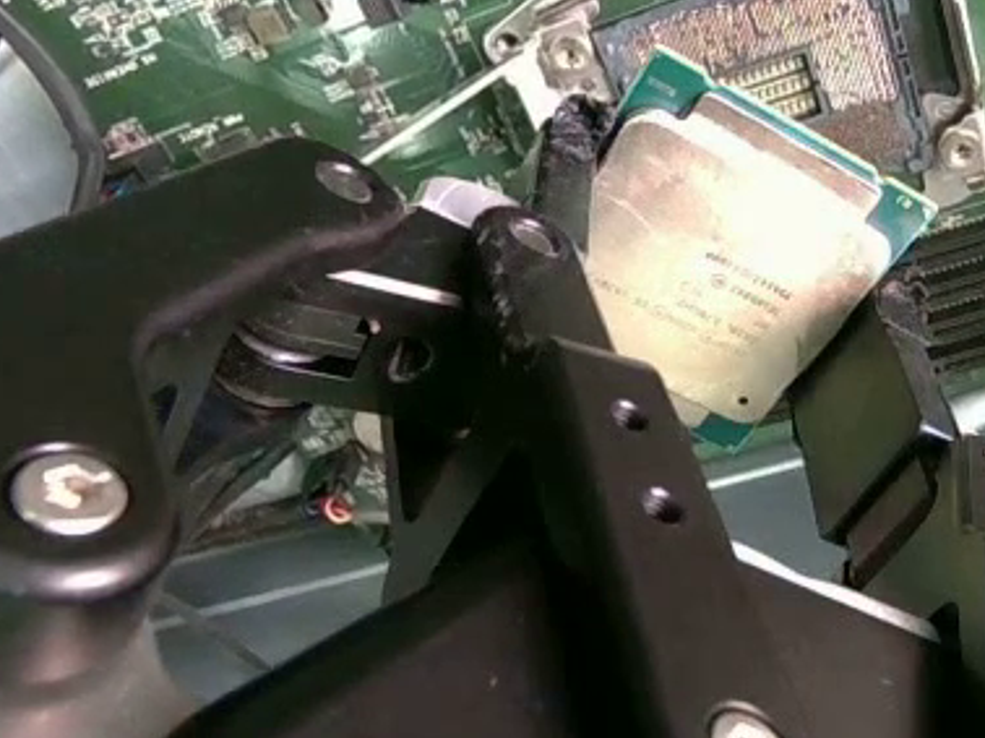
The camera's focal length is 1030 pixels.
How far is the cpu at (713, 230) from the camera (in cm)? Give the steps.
Actual size ≈ 4.5 cm
Opposite edges: (598, 131), (835, 335)
Apparent size = √((835 − 598)² + (335 − 131)²) = 313 px
Depth = focal length × actual size / apparent size = 1030 × 4.5 / 313 = 14.8 cm
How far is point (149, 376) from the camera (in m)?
0.075
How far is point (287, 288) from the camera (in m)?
0.096
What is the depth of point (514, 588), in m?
0.076
